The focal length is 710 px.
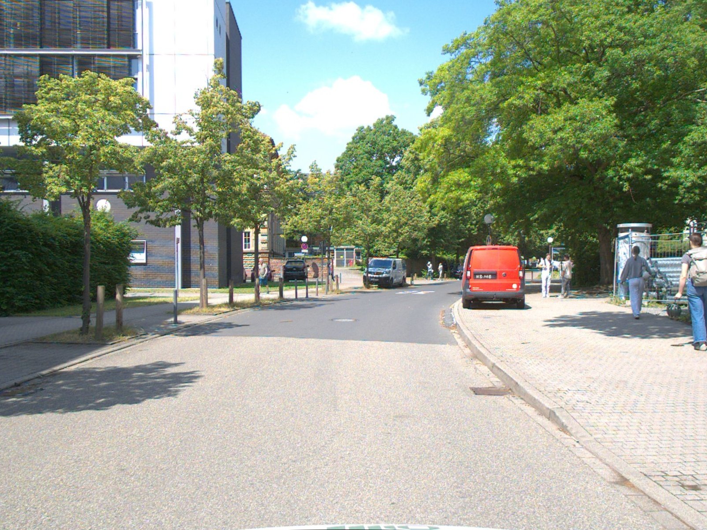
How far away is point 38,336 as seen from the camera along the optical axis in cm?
1448

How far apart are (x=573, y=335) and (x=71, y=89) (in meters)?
10.7

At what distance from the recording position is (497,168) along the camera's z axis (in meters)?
30.3

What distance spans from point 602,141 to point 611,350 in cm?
1774

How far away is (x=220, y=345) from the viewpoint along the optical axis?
13.1 meters

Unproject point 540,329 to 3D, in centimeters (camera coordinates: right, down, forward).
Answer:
(370, 121, 1413)

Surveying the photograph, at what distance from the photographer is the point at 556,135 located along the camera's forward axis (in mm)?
25150

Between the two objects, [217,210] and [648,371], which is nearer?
[648,371]

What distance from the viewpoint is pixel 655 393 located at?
304 inches

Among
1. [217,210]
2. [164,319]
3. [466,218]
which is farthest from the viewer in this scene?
[466,218]

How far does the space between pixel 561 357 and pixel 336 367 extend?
10.7 feet

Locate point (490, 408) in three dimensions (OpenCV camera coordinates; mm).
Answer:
(1436, 1437, 7504)

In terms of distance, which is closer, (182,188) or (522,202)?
(182,188)

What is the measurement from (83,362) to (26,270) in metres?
10.1

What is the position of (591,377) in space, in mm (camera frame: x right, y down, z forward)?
(2860, 1288, 8608)

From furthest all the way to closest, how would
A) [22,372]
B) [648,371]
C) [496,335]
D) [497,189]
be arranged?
[497,189] > [496,335] > [22,372] > [648,371]

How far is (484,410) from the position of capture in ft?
24.5

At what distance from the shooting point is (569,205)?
3687cm

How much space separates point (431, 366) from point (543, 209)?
22.6m

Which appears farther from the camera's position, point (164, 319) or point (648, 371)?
point (164, 319)

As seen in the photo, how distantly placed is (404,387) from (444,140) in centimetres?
2405

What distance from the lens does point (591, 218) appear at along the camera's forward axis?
32423 mm

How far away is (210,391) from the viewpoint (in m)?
8.59
